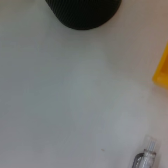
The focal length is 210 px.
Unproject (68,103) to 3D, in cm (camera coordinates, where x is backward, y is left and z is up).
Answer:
(-21.8, 1.6, -2.0)

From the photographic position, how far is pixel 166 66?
0.452 ft

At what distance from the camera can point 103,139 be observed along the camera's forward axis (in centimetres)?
20.3

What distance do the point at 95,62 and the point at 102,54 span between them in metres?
0.011

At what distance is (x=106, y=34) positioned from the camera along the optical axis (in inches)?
8.83

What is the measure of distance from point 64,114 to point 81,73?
4.6cm

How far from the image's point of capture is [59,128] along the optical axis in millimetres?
215

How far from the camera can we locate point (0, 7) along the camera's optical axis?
0.262 meters

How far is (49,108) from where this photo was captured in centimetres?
22.1

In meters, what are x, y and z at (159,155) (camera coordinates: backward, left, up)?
(-0.190, -0.067, -0.063)

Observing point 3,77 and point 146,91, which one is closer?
point 146,91

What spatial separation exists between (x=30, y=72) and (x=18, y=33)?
0.051m

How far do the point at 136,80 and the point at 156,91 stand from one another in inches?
0.82

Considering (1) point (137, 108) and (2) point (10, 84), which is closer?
(1) point (137, 108)

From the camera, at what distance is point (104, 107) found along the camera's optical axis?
0.209 meters

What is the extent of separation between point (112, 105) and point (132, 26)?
8.5 centimetres

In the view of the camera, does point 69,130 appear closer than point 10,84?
Yes

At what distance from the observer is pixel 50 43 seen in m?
0.237

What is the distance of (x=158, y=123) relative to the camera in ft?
0.642

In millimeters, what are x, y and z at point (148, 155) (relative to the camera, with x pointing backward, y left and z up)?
(-184, -55, -62)

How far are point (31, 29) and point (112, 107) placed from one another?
0.424 ft
